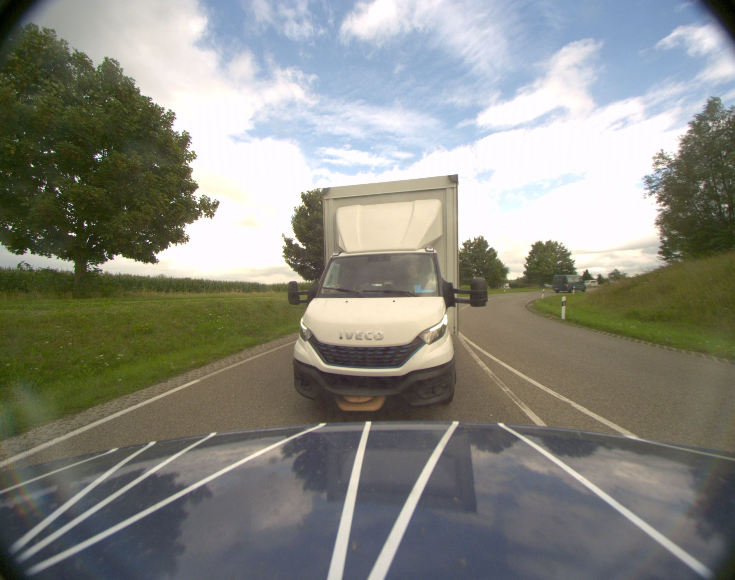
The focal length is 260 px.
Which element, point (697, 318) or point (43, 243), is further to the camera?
point (43, 243)

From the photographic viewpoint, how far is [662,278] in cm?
1487

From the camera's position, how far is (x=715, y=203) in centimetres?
1634

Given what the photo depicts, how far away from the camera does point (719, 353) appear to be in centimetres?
650

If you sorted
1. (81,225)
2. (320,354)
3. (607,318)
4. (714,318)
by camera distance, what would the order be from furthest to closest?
(607,318) > (81,225) > (714,318) > (320,354)

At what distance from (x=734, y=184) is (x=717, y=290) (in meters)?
9.48

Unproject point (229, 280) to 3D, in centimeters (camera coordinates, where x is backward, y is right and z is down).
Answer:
(-3154, -1707, -156)

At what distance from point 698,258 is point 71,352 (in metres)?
29.6

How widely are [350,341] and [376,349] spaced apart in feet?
1.01

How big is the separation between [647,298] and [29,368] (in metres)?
22.6

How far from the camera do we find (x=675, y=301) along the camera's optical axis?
37.9ft

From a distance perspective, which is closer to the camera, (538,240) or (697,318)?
(697,318)

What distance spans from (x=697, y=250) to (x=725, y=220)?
2.13 metres

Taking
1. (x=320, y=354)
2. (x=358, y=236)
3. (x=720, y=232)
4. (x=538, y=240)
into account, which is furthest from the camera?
(x=538, y=240)

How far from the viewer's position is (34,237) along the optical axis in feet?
30.2

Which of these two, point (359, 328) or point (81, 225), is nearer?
point (359, 328)

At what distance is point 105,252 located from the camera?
1161 cm

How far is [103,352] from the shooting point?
19.2 feet

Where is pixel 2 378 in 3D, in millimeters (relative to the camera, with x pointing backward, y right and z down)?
(-4363, -6197, 1445)

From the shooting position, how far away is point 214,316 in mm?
9241

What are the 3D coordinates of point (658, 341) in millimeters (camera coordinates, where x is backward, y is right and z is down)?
(-7756, 8698, 1457)

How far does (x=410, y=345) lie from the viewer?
8.72 ft

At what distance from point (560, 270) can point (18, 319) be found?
69.8m
